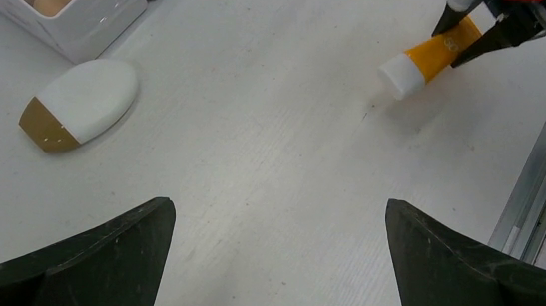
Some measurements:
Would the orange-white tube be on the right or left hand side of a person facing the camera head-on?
left

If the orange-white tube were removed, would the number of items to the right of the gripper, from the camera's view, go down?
yes

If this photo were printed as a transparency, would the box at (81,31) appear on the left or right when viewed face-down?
right

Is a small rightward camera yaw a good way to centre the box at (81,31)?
no

